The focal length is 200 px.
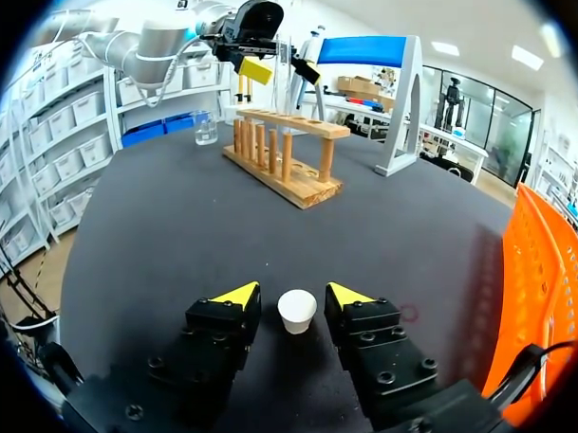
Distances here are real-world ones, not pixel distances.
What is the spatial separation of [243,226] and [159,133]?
174.8 cm

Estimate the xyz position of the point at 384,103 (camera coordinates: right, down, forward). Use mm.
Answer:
(1547, -1833, 2604)

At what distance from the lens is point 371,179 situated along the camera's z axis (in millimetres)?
289

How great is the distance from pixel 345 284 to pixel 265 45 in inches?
13.16

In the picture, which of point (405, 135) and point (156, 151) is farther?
point (405, 135)

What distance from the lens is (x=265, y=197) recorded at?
24.0 centimetres

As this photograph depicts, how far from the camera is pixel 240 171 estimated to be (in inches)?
11.92

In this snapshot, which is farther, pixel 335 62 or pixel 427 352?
pixel 335 62

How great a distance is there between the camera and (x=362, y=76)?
10.283 ft

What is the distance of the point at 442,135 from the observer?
1204 millimetres

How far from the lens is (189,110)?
1.869 meters

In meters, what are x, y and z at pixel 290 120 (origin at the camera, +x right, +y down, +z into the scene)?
(0.002, -0.119, 0.229)

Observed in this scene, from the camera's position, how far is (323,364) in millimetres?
92

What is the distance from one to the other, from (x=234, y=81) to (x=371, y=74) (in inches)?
132.39

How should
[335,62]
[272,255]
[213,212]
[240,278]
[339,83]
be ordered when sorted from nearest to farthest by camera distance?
[240,278] < [272,255] < [213,212] < [335,62] < [339,83]

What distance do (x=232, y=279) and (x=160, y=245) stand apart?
8.8 centimetres

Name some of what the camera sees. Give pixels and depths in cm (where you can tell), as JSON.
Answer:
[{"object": "glass beaker", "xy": [203, 129]}, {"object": "small white stopper", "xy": [297, 311], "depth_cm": 9.8}]

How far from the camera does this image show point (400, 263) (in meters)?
0.154
